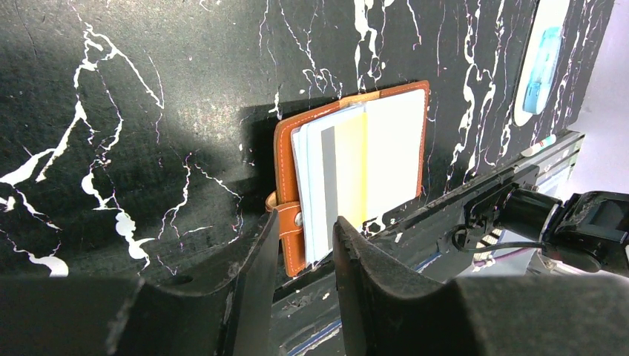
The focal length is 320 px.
(1) How far away does pixel column 122, row 87 sit from the point where this was shot?
[a] 260 mm
[b] 138 mm
[c] 39 mm
[d] 73 mm
Solution: [b]
(2) Estimate the extra distance from the camera to pixel column 265, row 190 compared with pixel column 116, row 325.
[a] 1198 mm
[b] 624 mm
[c] 325 mm
[d] 170 mm
Solution: [d]
(3) Range to pixel column 269, row 195?
[a] 189 mm
[b] 91 mm
Solution: [a]
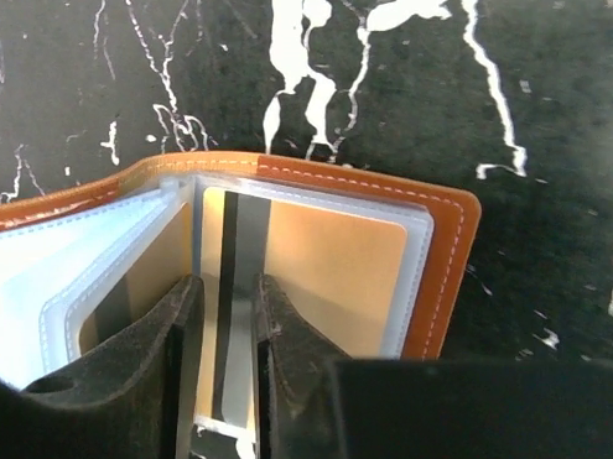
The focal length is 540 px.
(4) How far away does pixel column 69, row 271 sit from the point where this was shot?
[a] 120 mm
[b] 58 mm
Solution: [a]
(5) Estimate the extra distance from the camera to pixel column 50, row 77 compared with pixel column 362, row 271.
[a] 47 mm
[b] 102 mm
Solution: [a]
(6) Range to pixel column 45, row 87?
[a] 315 mm
[b] 120 mm
[c] 509 mm
[d] 195 mm
Solution: [d]
